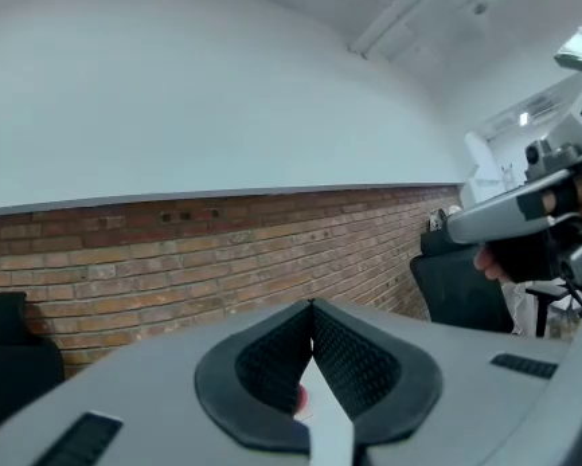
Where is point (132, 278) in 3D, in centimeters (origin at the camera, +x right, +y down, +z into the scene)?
(-54.8, 17.1, 61.6)

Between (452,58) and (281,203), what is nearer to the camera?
(281,203)

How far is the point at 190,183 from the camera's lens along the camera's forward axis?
0.629m

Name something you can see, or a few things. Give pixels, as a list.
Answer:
- apple (301, 399)

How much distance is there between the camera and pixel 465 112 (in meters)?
1.904

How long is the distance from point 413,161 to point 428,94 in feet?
6.549

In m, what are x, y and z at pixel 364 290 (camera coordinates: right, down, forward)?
(0.404, 0.330, 1.070)

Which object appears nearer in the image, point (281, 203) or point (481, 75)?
point (281, 203)

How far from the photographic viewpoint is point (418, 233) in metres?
1.449

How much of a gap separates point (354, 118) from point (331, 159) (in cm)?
44.2

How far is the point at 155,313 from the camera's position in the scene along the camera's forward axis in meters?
0.633

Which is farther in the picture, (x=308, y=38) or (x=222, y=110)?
(x=308, y=38)

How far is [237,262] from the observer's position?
798 millimetres

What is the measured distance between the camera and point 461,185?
2.150 meters

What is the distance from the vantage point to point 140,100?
55.8 cm

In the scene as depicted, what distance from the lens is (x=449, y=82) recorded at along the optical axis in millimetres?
1923

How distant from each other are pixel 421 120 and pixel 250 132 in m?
2.016

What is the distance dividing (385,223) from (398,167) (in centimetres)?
41.9
